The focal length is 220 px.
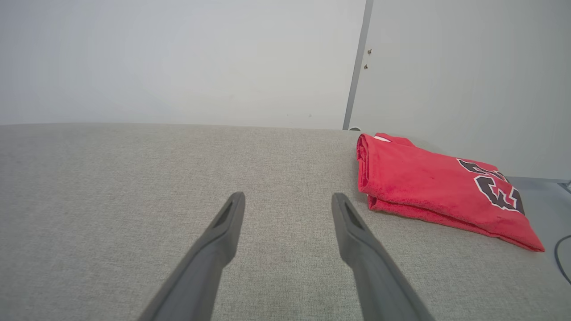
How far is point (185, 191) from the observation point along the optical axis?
0.866 feet

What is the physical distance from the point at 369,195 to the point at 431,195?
6.5cm

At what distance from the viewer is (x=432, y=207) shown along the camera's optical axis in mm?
235

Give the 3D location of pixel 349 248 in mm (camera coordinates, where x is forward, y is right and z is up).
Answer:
(83, 24, -34)

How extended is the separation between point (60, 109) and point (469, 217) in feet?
3.108

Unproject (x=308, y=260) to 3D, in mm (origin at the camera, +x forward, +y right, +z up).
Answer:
(202, 21, -93)

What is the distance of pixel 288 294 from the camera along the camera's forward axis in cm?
18.0

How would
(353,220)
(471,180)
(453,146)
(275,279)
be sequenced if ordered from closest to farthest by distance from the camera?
(353,220)
(275,279)
(471,180)
(453,146)

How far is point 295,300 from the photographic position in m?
0.176

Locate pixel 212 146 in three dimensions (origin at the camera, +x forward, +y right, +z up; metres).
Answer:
(0.353, -0.115, 0.020)

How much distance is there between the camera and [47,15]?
483 millimetres

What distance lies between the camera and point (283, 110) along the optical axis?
0.628 m

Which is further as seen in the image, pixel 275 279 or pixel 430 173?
pixel 430 173

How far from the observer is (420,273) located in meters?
0.198

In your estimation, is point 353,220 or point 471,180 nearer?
point 353,220

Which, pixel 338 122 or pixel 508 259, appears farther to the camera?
pixel 338 122

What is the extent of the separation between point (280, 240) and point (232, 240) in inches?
5.50

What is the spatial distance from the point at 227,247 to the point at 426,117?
0.780m

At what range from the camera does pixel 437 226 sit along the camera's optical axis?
0.243m

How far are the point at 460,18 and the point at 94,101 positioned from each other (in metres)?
1.003

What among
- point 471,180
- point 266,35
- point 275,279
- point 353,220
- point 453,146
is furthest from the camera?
point 453,146

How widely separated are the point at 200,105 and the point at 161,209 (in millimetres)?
438

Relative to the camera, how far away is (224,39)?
1.738 ft
